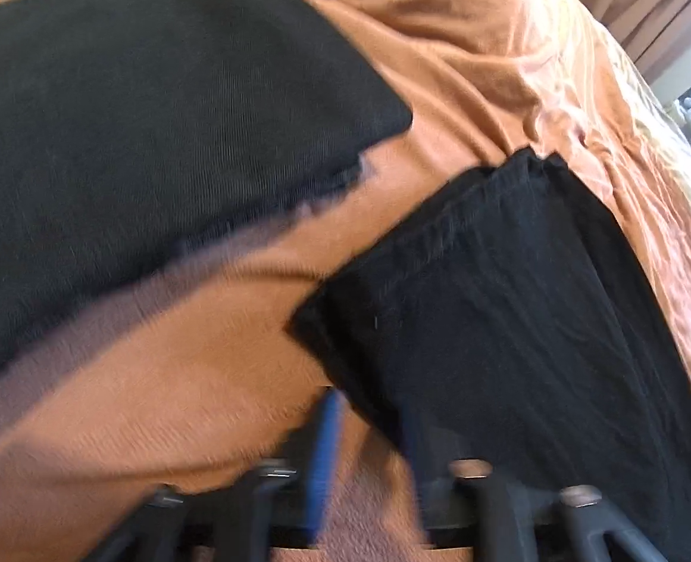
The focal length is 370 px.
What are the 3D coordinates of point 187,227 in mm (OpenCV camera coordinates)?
(-43, -15, 92)

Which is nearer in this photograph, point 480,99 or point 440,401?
point 440,401

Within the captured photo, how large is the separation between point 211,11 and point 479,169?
164mm

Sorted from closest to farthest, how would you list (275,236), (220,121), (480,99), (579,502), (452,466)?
(579,502) → (452,466) → (220,121) → (275,236) → (480,99)

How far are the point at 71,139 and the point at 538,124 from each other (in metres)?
0.338

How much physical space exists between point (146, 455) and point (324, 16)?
19.2cm

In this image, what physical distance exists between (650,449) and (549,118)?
0.979 ft

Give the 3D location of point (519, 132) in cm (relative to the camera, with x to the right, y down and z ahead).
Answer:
(15.0, -13.2, 27.5)

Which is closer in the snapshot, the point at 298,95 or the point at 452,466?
the point at 452,466

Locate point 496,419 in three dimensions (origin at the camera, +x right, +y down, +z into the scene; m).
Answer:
(0.060, 0.055, 0.130)

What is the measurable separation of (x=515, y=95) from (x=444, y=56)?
72 mm

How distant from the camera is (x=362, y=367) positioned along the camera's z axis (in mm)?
120

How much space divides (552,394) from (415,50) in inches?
9.95

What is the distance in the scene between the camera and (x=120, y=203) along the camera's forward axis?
8.1cm

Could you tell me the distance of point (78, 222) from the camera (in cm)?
7.3

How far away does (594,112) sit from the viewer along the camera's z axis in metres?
0.437

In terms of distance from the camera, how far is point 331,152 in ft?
0.402

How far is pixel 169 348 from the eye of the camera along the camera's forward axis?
10.2 cm

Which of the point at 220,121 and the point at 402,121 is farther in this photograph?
the point at 402,121

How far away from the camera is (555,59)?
317mm

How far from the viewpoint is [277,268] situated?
13.1cm

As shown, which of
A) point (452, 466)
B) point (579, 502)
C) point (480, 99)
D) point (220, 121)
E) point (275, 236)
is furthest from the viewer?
point (480, 99)

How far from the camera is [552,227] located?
0.683 ft
